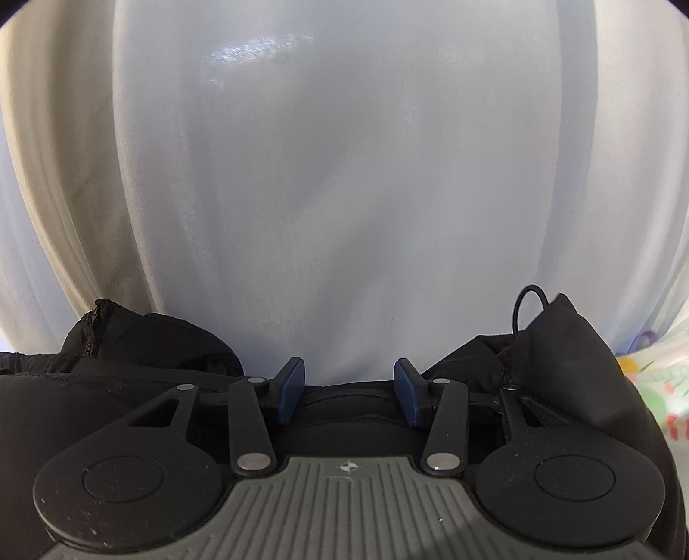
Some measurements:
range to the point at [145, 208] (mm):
203
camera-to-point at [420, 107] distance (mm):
177
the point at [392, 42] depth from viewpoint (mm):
152
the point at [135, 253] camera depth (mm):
227
